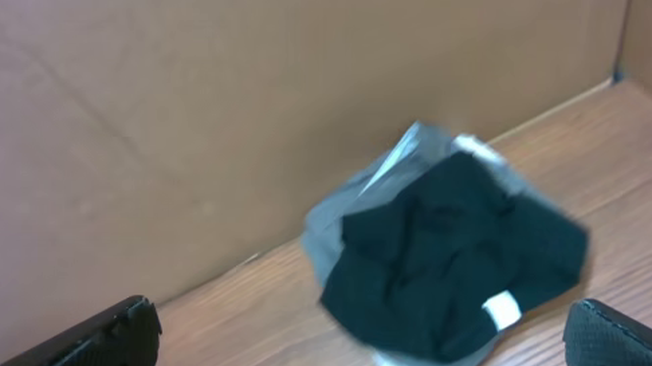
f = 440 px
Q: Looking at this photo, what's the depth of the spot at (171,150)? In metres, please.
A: 0.528 metres
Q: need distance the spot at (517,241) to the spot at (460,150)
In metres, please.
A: 0.141 metres
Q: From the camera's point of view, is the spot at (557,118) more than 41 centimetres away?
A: Yes
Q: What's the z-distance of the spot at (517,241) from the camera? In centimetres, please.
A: 50.1 centimetres
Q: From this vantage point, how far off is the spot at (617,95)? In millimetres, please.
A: 646 millimetres
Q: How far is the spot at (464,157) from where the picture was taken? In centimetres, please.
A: 56.0 centimetres
